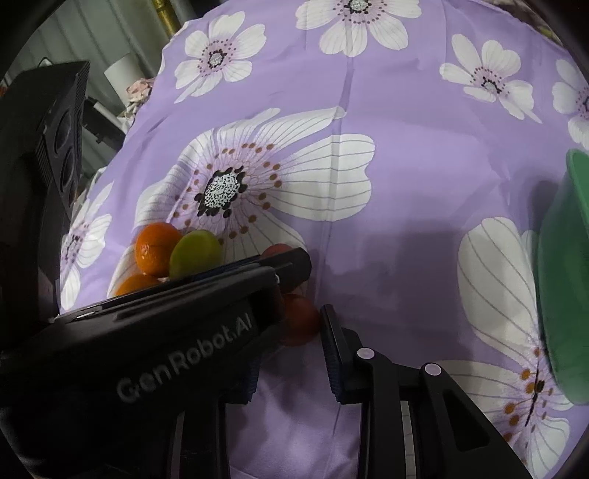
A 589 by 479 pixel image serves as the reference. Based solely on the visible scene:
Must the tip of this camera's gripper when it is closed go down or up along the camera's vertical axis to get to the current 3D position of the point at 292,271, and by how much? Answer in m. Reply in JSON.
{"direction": "up", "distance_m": 0.028}

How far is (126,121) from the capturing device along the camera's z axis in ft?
1.515

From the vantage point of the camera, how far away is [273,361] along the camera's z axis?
4.66 inches

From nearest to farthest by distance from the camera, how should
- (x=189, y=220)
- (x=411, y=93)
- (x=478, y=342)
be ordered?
(x=478, y=342), (x=189, y=220), (x=411, y=93)

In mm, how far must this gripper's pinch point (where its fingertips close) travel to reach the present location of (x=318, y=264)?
35

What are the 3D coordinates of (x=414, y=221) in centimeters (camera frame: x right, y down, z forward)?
(7.8, -2.0, 13.1)

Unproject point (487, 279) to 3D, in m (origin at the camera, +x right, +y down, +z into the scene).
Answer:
(0.107, 0.015, 0.091)

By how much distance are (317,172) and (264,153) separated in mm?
52

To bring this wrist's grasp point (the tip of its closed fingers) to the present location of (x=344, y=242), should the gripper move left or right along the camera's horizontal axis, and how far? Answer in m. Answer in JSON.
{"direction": "right", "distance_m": 0.031}

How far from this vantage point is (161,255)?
5.63 inches

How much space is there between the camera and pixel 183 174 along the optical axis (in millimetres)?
195

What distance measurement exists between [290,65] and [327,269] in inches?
15.86

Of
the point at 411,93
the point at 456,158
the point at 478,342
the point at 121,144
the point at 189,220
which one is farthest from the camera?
the point at 121,144

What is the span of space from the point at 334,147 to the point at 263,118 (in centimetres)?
9.7

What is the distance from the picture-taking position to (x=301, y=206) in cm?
16.1

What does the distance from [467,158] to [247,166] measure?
18.2 cm

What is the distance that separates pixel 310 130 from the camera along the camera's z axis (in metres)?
0.173

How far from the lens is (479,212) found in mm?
106

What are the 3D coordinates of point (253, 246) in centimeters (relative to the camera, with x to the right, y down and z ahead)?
(-2.9, -0.4, 16.1)

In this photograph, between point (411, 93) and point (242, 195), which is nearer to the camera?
point (242, 195)

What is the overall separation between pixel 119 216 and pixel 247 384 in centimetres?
27.3

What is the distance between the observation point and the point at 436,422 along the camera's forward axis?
39 mm

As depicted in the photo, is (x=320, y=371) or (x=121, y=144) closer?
(x=320, y=371)

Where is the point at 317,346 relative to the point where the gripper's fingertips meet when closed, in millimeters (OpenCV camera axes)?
(12, 16, -10)

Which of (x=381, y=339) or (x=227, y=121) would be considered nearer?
(x=381, y=339)

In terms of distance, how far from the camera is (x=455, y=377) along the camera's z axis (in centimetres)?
8.3

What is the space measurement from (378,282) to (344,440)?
9.3 centimetres
